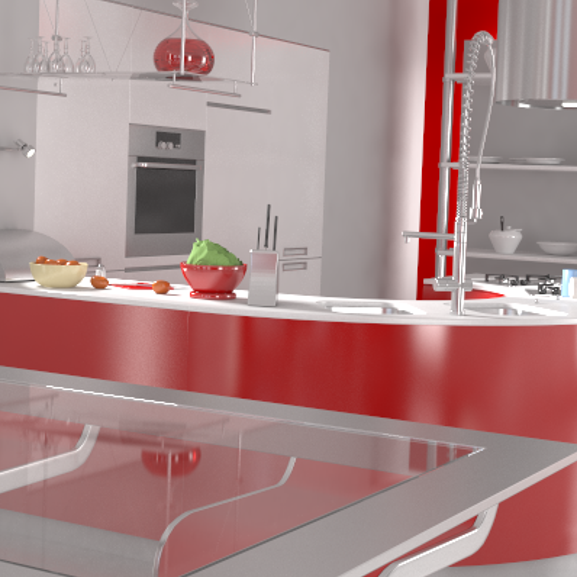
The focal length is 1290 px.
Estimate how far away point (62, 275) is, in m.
4.535
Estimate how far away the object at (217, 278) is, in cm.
438.7
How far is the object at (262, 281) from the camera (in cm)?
421.4
